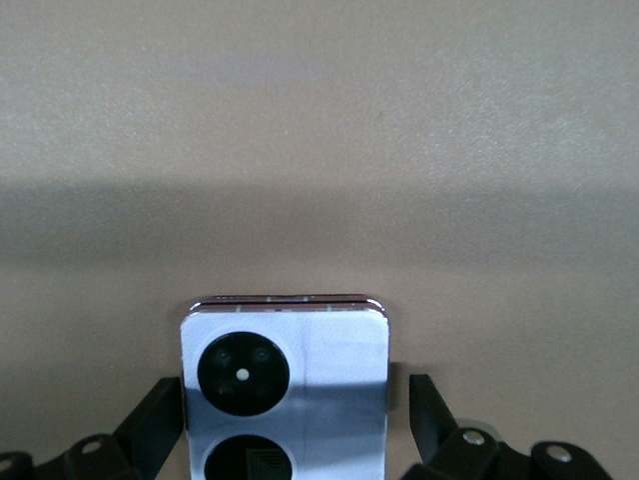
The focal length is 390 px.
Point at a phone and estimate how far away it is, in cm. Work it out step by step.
Pixel: (284, 385)
Edge pixels: (184, 387), (386, 387)
Span in the image = 386 - 184 = 202 px
Actual span ≈ 6.9 cm
Depth = focal length * actual span / span in the image = 390 * 6.9 / 202 = 13.3 cm
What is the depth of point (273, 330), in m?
0.129
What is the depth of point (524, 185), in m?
0.143
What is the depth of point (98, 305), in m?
0.145
